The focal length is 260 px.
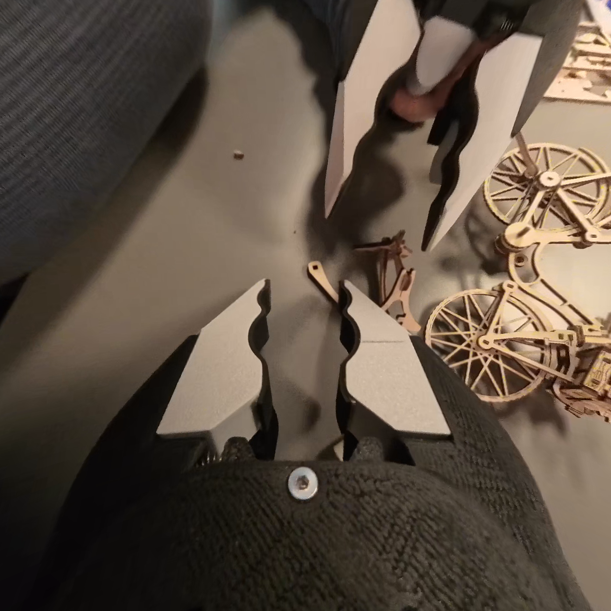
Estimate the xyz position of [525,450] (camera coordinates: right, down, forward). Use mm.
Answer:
(126, 83, 147)

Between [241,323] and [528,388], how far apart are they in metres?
0.160

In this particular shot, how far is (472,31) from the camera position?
0.132 metres

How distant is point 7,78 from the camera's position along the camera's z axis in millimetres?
94

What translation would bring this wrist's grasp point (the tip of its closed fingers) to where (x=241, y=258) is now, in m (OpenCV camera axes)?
(-0.041, -0.017, 0.013)

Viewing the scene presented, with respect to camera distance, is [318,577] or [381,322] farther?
[381,322]

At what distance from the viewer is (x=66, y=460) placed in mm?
126

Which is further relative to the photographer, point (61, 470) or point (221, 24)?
point (221, 24)

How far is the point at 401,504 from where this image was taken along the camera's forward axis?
0.047 m

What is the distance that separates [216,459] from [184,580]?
0.028 m

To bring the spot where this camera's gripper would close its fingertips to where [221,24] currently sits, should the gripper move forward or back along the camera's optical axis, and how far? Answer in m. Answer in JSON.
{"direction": "forward", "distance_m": 0.075}

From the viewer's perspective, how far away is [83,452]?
0.420ft

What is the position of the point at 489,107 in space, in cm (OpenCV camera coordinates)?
(8.9, -9.6, 12.4)

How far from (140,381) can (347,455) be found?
0.389ft

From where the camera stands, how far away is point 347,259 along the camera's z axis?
0.173 m

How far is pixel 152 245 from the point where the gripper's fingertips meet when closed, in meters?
0.101

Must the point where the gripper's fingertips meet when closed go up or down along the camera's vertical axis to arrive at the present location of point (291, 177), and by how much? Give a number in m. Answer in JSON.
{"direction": "up", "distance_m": 0.080}

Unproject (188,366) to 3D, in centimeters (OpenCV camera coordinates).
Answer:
(-3.7, 1.9, 8.1)

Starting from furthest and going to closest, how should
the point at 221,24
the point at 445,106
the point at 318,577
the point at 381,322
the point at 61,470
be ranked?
1. the point at 221,24
2. the point at 445,106
3. the point at 61,470
4. the point at 381,322
5. the point at 318,577

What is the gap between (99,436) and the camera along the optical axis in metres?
0.129

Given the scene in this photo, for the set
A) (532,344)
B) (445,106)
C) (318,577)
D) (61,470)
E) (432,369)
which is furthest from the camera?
(445,106)

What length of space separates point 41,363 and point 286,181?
18.3cm

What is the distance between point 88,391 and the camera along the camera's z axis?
0.136 m

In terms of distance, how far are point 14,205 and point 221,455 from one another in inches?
5.56

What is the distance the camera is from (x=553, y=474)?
145 millimetres

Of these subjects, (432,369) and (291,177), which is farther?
(291,177)

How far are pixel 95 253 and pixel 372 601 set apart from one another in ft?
0.653
